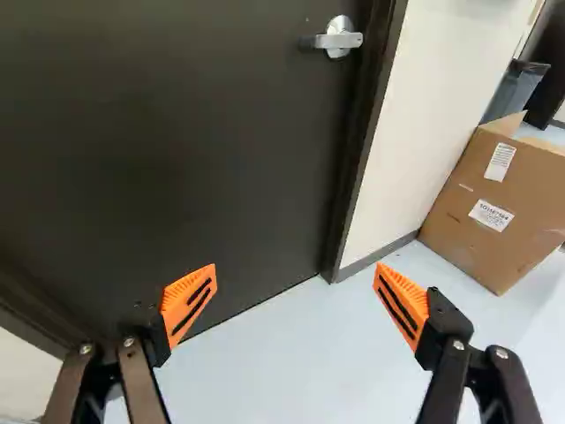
excess range of the surface at (208, 166) relative to the surface at (380, 288) = 0.386 metres
true distance the surface at (208, 166) to the surface at (112, 50) = 0.269 metres
the surface at (112, 50) camera distance = 0.352 metres
range to the surface at (138, 203) = 0.525 metres
